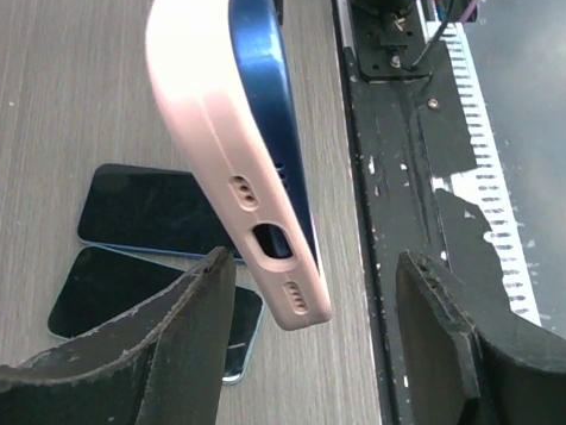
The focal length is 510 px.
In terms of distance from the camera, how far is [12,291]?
40.3 cm

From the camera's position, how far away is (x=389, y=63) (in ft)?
1.58

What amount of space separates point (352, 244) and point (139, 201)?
175 mm

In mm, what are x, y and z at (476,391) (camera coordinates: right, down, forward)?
(28, 25, 71)

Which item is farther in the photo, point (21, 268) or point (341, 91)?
point (341, 91)

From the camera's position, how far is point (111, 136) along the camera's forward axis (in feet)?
1.49

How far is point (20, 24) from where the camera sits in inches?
19.65

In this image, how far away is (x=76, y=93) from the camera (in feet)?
1.54

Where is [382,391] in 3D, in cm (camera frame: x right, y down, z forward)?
(7.6, 13.5, 38.6)

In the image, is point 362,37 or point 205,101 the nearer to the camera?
point 205,101

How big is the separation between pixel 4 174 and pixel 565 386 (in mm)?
469

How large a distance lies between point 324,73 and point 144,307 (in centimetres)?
41.9

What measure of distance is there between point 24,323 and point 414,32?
1.386 feet

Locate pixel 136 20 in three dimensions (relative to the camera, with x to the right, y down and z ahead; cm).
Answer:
(-14.0, -18.5, 50.4)

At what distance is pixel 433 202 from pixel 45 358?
39.6 centimetres

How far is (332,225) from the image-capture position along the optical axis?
1.405ft

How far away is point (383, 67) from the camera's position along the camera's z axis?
480 mm

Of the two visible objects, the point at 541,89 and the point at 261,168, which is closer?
the point at 261,168

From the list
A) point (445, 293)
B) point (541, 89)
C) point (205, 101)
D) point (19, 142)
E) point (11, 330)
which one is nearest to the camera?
point (205, 101)

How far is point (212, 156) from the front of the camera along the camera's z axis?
7.4 cm

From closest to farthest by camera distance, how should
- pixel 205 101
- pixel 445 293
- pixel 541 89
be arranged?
1. pixel 205 101
2. pixel 445 293
3. pixel 541 89

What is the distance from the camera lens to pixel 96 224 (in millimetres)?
417

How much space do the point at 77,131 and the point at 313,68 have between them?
0.714 feet
